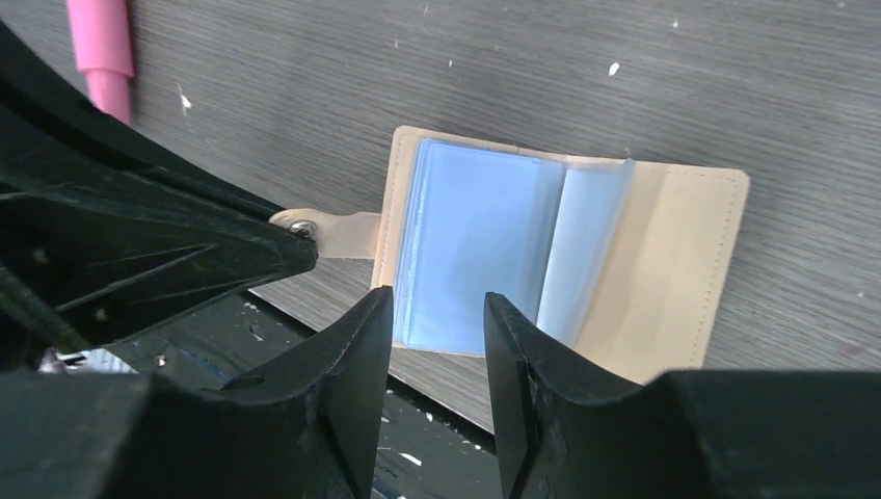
How far must I translate sideways so my jaws align with the pink marker at column 105, row 41? Give it in mm. Digits only. Positive means right.
-226

tcp to the pink marker at column 105, row 41 along the approach axis, how far
Give it in mm. Digits only.
218

